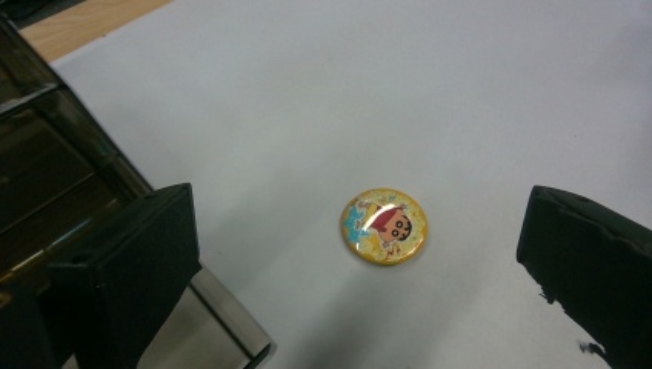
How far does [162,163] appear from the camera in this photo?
0.199 metres

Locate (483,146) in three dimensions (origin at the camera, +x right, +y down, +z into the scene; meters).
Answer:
(0.099, -0.023, 0.207)

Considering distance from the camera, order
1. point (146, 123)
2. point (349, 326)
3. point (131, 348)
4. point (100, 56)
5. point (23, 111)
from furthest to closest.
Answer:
point (100, 56)
point (146, 123)
point (349, 326)
point (23, 111)
point (131, 348)

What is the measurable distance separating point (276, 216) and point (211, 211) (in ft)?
0.118

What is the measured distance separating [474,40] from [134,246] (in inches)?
10.97

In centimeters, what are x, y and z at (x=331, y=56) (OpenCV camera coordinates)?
(0.5, -9.6, 24.9)

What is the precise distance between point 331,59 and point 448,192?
13.1cm

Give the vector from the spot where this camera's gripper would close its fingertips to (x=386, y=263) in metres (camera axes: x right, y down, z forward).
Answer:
(0.020, 0.033, 0.052)

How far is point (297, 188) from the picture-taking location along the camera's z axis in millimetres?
191

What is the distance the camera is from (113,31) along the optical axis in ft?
0.879

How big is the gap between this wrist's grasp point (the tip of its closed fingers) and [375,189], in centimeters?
7.6

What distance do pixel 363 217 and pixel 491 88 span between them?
0.141 meters

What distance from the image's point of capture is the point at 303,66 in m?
0.243

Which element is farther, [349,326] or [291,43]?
[291,43]

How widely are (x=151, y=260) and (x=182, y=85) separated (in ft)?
0.643

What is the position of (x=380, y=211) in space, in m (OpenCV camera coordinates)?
(0.030, 0.015, 0.177)

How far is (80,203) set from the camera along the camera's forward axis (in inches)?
4.47

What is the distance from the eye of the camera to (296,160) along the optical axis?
0.659 feet

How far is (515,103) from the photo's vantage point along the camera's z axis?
0.226m

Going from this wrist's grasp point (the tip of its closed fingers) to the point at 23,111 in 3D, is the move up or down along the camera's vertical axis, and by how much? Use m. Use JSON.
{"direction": "up", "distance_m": 0.025}

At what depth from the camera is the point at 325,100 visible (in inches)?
8.89

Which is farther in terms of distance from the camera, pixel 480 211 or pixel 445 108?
pixel 445 108

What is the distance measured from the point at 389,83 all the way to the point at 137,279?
0.209 meters

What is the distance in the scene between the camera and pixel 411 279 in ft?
0.542

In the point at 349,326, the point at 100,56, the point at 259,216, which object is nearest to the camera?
the point at 349,326

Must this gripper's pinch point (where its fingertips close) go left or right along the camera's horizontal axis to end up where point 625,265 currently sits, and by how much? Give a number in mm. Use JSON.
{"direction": "right", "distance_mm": 44}
